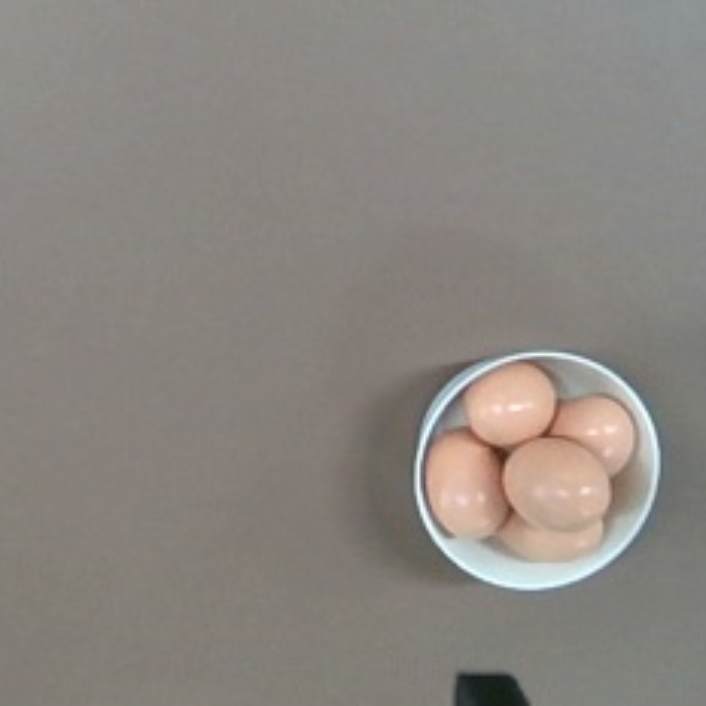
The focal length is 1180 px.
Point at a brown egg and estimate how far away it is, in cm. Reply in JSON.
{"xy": [464, 470], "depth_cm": 56.6}
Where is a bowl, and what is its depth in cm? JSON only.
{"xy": [576, 378], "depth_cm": 58.3}
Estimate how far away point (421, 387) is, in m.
0.600
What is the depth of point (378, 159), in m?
0.583
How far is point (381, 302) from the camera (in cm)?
59.3
